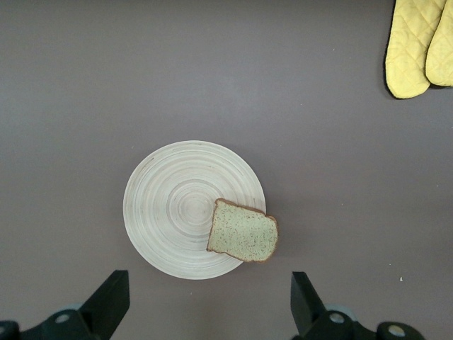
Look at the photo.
> How far forward of the tool tip is the plate seen at (173, 189), along the tool axis (millimetres)? Number only.
427
> State the lateral offset of the plate seen at (173, 189) with respect to the gripper tips. Measure in millimetres. Number only. Count right as positive.
-109
> Distance from the end of the fingers to the bread seen at (244, 234), please. Measure in millimetres. Number only.
403
